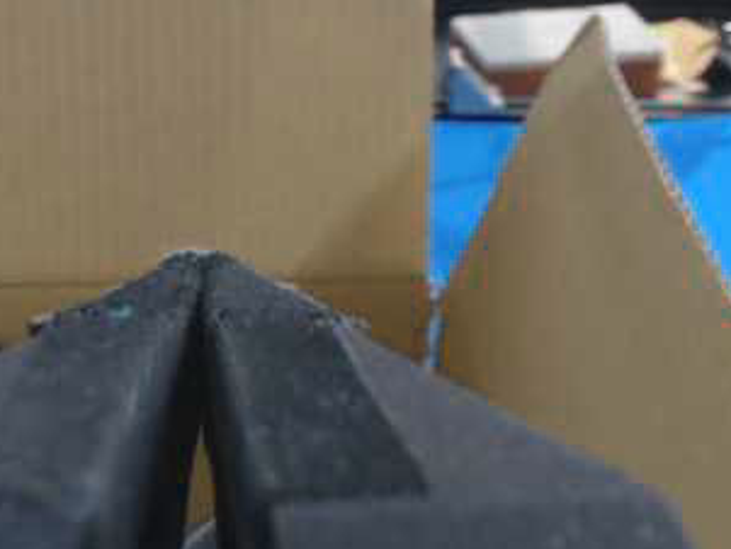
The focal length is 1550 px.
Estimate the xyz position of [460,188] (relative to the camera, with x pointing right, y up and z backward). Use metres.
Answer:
(0.041, 0.037, -0.678)

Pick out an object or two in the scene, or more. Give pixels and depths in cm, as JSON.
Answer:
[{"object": "box", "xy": [108, 115], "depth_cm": 45.9}]

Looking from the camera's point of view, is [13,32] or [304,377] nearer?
[304,377]

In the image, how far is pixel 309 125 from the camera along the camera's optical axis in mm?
469

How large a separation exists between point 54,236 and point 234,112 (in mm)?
68

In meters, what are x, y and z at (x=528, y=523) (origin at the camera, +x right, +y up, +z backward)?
(0.008, -0.012, -0.077)

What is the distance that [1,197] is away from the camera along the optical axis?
0.466m

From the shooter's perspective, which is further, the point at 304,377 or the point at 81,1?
the point at 81,1

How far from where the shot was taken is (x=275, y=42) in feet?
1.498

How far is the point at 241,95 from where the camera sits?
0.462 m

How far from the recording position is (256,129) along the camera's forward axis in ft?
1.534

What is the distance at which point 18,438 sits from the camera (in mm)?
89

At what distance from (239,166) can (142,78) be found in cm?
4.1

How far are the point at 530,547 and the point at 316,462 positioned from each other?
0.017m

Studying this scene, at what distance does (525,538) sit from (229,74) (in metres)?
0.392

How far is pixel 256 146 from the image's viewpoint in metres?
0.470

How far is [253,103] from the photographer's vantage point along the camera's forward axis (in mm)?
464
